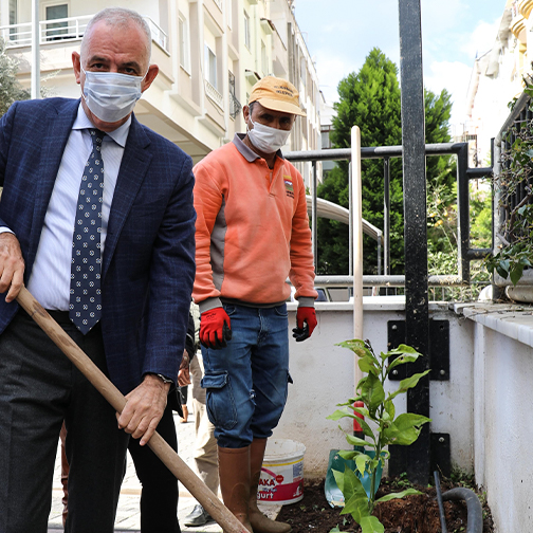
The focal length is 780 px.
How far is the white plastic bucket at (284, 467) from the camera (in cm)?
448.8
